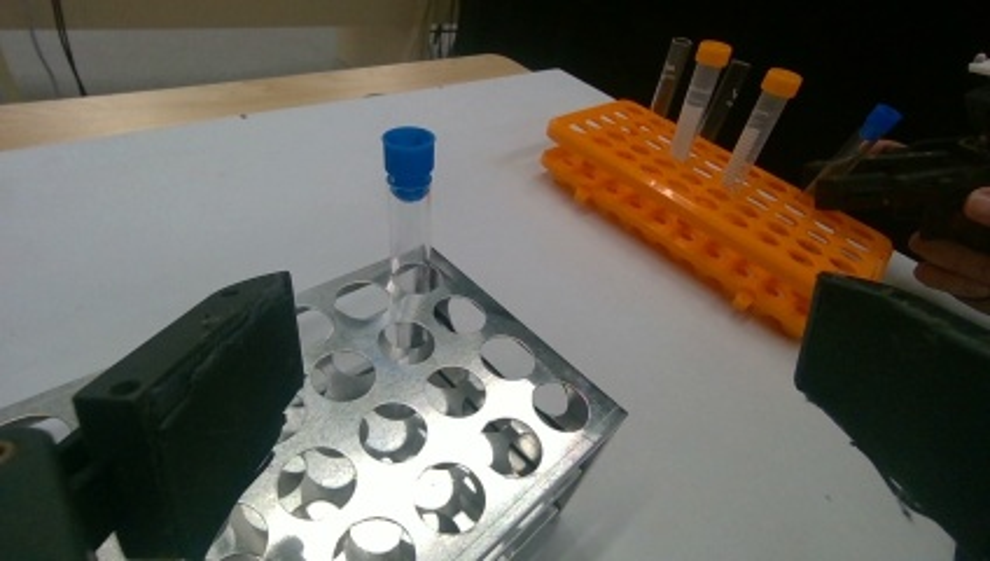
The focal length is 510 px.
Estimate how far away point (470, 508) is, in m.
0.135
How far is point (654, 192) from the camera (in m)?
0.346
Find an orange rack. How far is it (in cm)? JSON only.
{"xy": [750, 237], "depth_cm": 32.1}
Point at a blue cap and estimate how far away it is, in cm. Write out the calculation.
Position in the image: (407, 141)
Opposite edges: (408, 127), (408, 199)
Size in pixels = 199 - 127 = 72 px
Physical size ≈ 2.3 cm
Depth = focal length · physical size / size in pixels = 510 · 2.3 / 72 = 16.3 cm
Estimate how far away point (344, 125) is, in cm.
41.3
